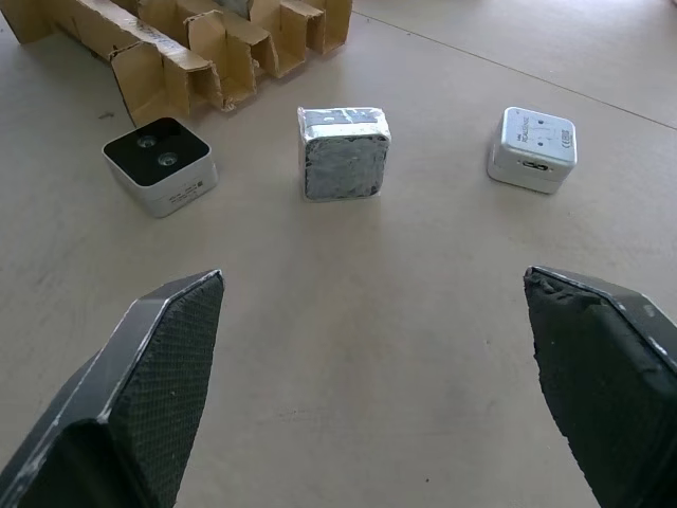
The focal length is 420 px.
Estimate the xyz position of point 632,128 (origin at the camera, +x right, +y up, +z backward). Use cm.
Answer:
(19.8, 8.4, -27.3)

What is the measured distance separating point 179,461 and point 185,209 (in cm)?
15.9

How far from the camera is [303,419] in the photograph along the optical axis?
0.156 m

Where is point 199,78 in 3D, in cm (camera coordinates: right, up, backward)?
(-7.5, 9.9, -23.4)

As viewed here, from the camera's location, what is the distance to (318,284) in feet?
0.629

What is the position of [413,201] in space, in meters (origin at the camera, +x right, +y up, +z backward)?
(0.043, 0.028, -0.224)

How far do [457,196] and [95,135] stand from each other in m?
0.207

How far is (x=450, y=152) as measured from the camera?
24.9 centimetres

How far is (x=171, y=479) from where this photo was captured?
68mm

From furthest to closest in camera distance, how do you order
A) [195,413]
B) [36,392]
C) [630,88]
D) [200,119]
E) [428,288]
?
[630,88] → [200,119] → [428,288] → [36,392] → [195,413]

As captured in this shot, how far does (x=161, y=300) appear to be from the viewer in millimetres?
74

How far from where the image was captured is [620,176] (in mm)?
245

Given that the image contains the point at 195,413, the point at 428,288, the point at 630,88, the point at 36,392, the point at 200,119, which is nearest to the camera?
the point at 195,413

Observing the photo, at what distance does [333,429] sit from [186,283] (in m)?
0.097

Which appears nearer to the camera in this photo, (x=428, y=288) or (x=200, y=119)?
(x=428, y=288)

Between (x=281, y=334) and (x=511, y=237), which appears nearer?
(x=281, y=334)

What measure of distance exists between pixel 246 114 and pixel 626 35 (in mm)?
328

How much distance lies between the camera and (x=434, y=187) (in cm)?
23.1

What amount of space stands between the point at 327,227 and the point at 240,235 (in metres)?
0.043

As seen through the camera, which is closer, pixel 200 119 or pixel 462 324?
pixel 462 324

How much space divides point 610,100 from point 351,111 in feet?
0.693

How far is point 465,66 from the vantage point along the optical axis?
12.03 inches

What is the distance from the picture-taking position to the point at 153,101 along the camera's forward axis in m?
0.235
